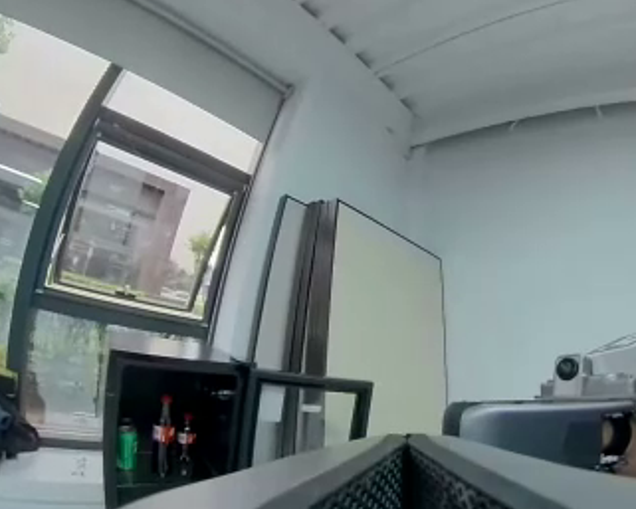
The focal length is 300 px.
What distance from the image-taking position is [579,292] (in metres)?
1.121

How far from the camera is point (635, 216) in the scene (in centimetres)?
98.6

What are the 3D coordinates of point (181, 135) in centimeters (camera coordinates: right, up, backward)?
(-76.6, 65.2, -164.3)

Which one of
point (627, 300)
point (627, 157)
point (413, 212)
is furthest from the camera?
point (413, 212)

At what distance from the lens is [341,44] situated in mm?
1818

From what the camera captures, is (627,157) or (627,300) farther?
(627,157)

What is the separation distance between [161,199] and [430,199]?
172.0 centimetres

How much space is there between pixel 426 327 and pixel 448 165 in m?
1.241

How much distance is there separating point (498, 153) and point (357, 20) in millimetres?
1239

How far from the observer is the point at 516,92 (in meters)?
1.626

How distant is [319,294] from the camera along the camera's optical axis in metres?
1.273

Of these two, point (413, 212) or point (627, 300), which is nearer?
point (627, 300)

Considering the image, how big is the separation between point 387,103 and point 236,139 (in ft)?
3.609

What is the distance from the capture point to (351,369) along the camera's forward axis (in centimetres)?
117.7

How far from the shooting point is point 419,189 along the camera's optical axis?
7.174 feet

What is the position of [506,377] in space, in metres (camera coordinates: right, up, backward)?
(0.973, -0.649, -1.276)

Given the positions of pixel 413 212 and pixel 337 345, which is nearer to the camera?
pixel 337 345

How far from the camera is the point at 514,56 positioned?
4.612ft

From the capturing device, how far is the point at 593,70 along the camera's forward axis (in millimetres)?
1177

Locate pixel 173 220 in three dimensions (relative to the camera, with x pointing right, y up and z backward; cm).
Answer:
(-81.7, 19.7, -171.5)

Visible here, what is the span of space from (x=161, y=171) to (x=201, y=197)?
0.858 ft

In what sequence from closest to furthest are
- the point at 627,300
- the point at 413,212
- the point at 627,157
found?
1. the point at 627,300
2. the point at 627,157
3. the point at 413,212

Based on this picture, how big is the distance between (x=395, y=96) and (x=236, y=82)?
112.5 centimetres
